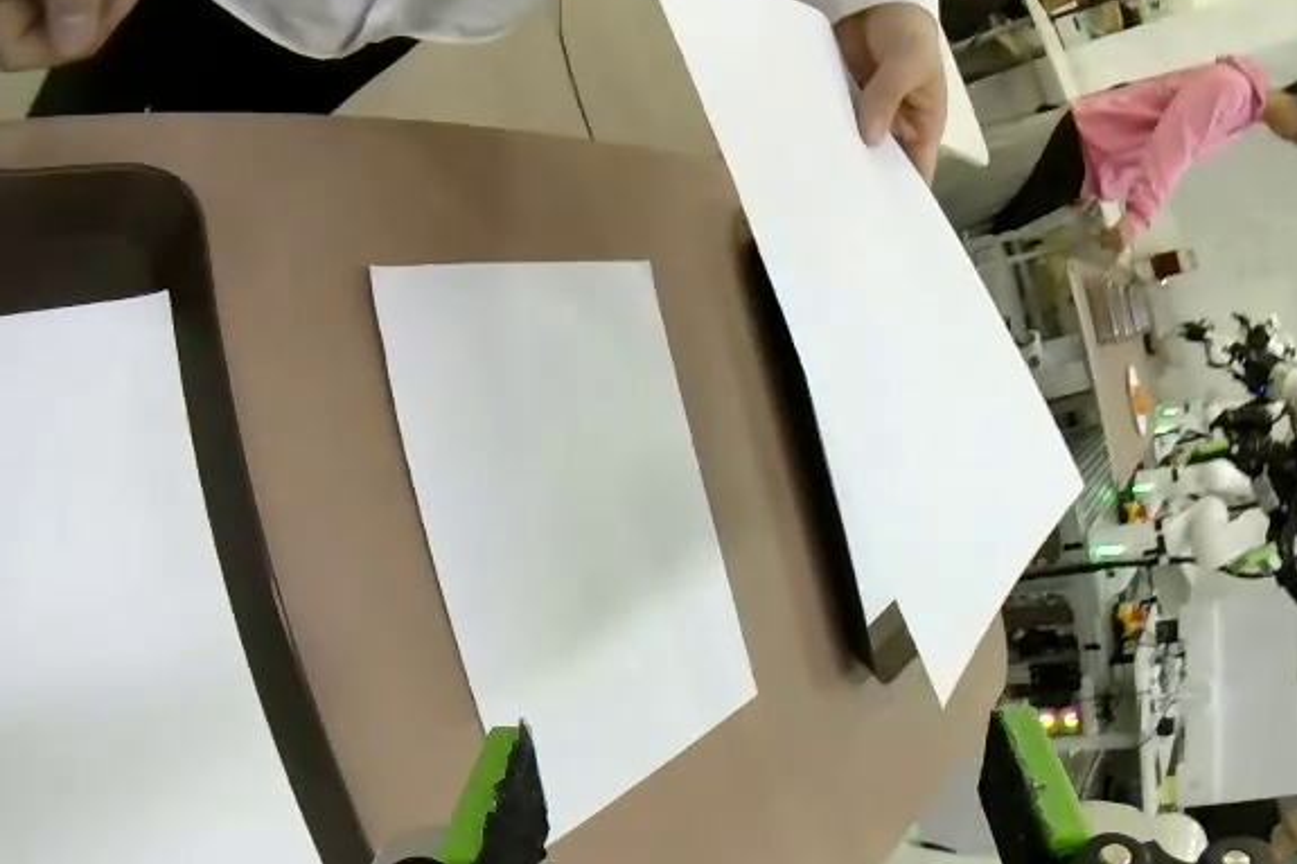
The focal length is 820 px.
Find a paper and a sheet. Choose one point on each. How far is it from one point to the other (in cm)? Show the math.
Paper: pixel (533, 384), depth ~ 42.7 cm
Sheet: pixel (147, 806), depth ~ 22.9 cm
Offset across the image ~ 20.2 cm
Depth offset = 42.7 - 22.9 = 19.8 cm
Total distance = sqrt(offset across the image**2 + depth offset**2) = sqrt(20.2**2 + 19.8**2) = 28.3 cm
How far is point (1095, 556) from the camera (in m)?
2.102
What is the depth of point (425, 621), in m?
0.351
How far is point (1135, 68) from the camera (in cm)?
311.8
